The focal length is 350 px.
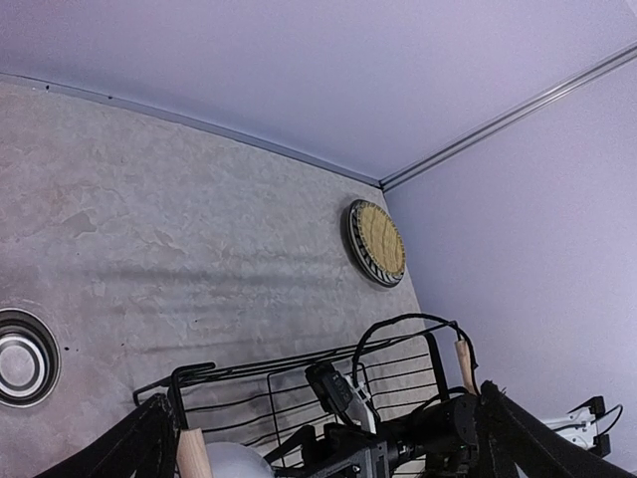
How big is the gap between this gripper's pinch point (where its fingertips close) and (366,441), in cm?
23.8

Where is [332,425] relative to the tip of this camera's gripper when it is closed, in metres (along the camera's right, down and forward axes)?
(0.012, 0.137, 0.228)

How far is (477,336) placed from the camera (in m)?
0.84

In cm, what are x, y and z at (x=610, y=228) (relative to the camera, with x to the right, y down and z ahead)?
(69.2, -2.7, 63.6)

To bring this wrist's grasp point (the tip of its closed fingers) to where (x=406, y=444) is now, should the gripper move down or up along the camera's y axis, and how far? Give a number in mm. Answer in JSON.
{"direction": "down", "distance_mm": 165}

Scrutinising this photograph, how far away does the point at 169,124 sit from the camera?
494 millimetres

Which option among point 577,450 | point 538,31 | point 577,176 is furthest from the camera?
point 577,176

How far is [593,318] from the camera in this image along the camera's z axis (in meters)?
0.65

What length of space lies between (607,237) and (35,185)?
41.83 inches

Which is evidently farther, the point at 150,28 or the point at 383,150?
the point at 383,150

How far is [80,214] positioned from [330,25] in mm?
426

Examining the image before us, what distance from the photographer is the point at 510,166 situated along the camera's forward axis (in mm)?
816

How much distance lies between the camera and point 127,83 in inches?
17.36

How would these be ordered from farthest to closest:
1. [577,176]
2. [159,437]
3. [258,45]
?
[577,176] → [258,45] → [159,437]

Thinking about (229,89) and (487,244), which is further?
(487,244)

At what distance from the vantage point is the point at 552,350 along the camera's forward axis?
2.306ft

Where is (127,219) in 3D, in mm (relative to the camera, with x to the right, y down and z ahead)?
(-236, -25, 390)

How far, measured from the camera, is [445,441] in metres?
0.30

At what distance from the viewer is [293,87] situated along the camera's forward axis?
1.865ft

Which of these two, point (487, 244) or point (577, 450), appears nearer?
point (577, 450)

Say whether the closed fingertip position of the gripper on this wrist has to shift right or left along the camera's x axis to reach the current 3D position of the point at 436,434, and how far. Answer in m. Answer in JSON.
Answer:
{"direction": "right", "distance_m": 0.119}

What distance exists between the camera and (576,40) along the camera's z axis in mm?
540

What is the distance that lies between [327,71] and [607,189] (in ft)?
2.32

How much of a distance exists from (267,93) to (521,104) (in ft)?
2.16

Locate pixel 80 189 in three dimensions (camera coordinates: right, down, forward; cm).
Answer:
(-28.6, -6.0, 35.1)

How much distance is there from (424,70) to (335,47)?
19.9cm

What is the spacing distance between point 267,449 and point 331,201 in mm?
513
